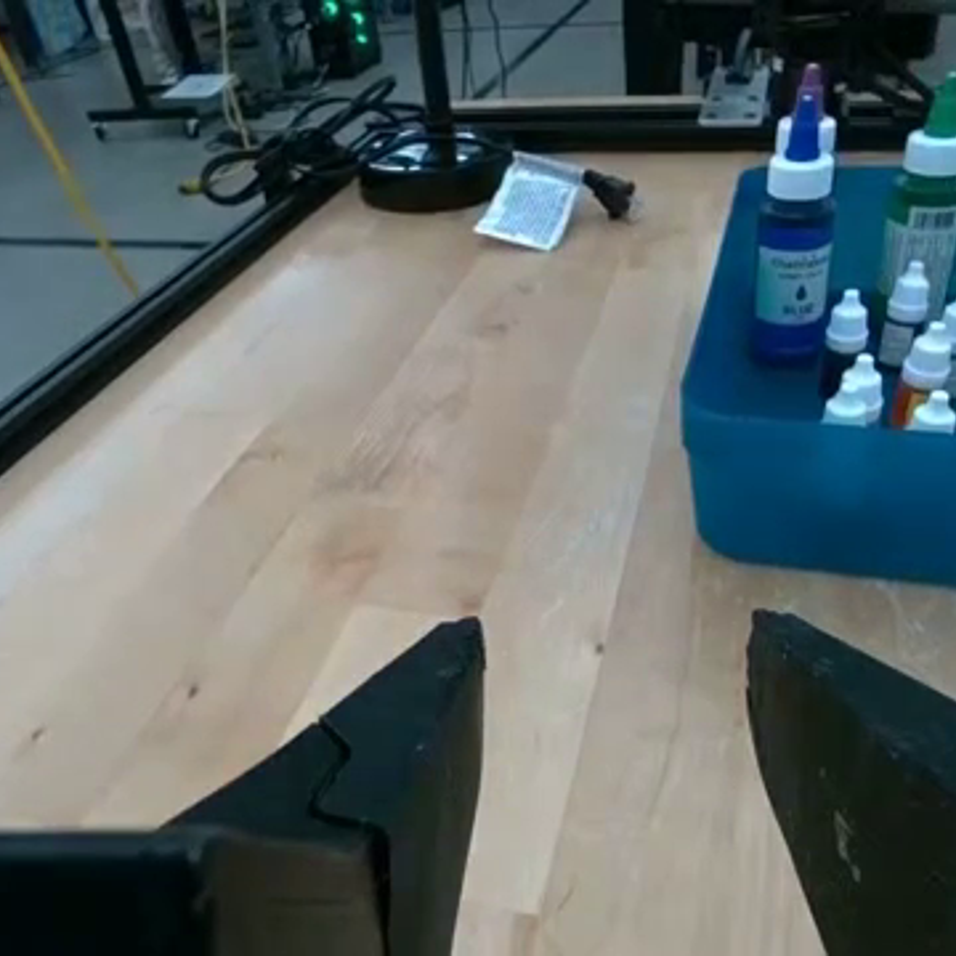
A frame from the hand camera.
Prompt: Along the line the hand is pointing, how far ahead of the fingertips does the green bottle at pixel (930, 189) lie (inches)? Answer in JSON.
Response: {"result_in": 12.4}

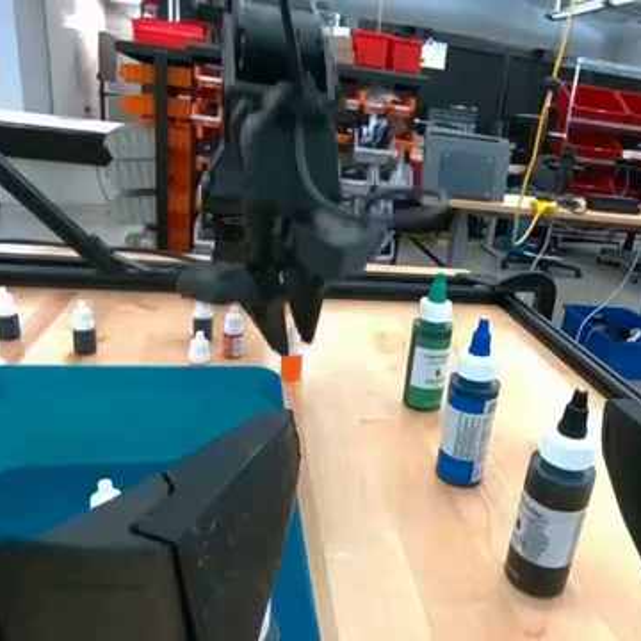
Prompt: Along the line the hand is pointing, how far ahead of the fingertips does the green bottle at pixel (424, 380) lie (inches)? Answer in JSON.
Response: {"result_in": 13.9}

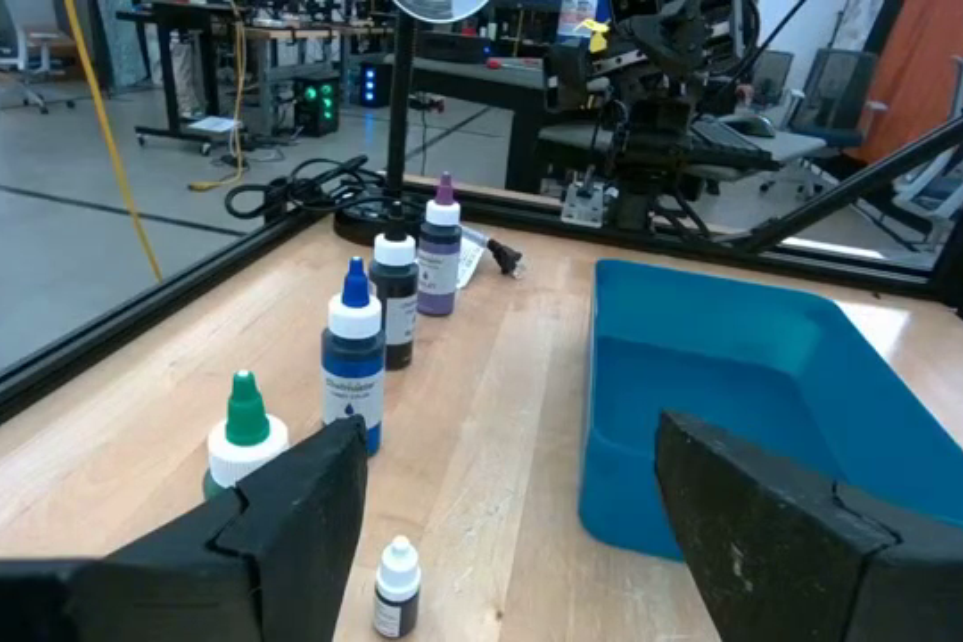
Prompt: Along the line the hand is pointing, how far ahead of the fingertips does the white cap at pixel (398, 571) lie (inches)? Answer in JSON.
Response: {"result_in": 3.7}

